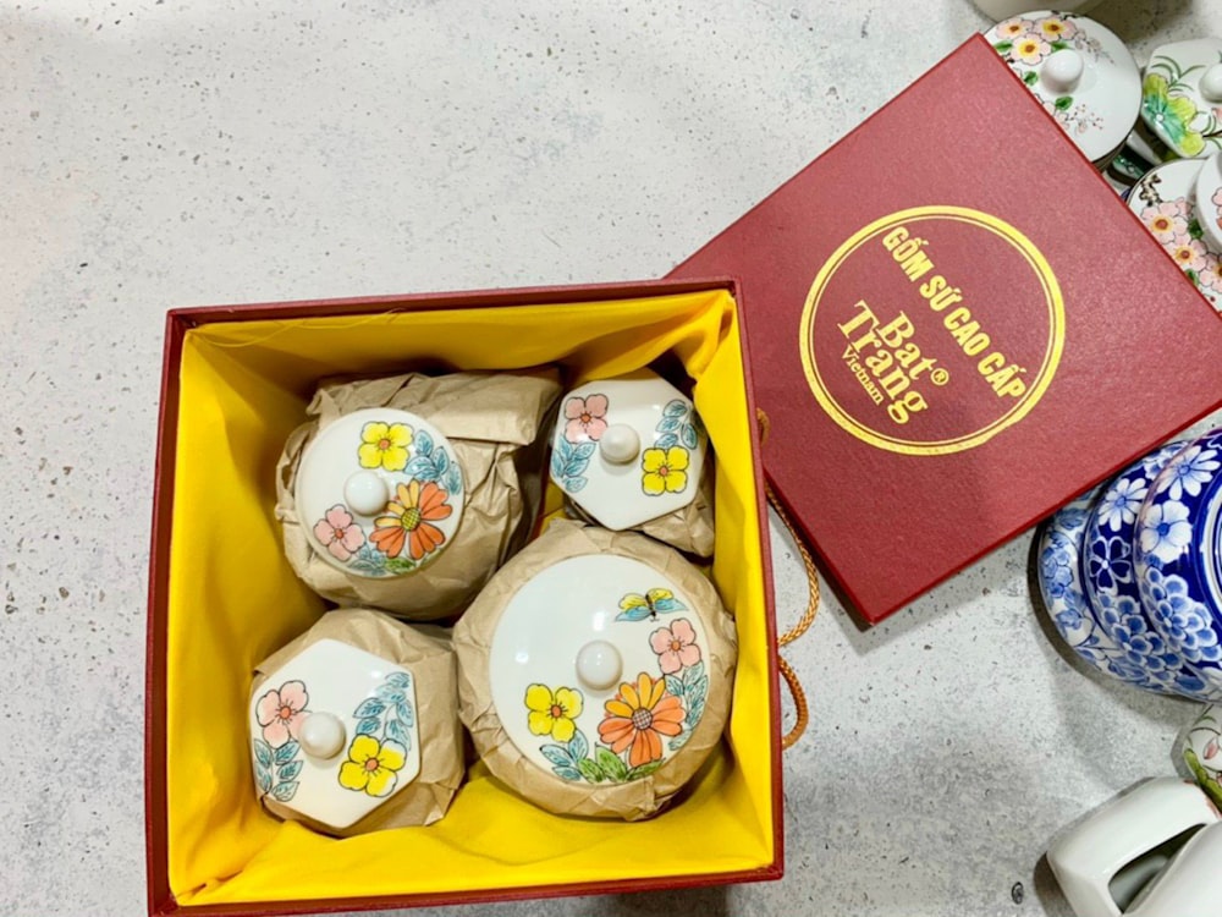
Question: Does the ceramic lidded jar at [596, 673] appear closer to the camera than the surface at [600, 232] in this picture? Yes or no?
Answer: yes

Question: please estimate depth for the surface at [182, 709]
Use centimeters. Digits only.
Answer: 58.1

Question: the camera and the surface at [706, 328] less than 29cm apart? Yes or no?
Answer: no

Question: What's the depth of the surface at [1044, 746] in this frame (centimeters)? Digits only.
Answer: 75.8

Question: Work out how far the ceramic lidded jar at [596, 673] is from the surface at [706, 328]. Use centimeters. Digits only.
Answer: 15.9

